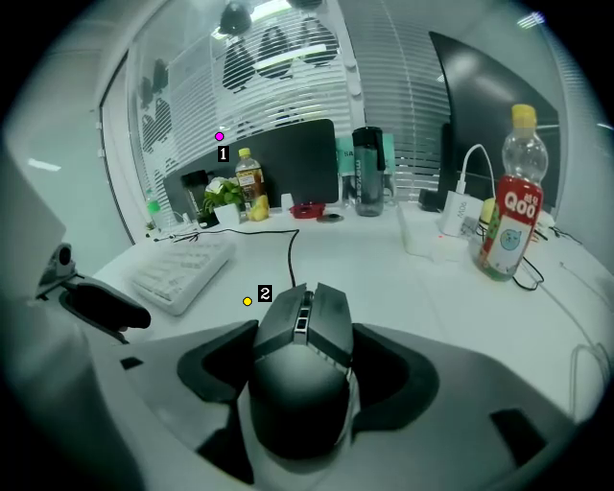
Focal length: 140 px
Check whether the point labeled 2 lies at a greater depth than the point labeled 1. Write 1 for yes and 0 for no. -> 0
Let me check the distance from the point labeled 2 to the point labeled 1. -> 62.6 centimetres.
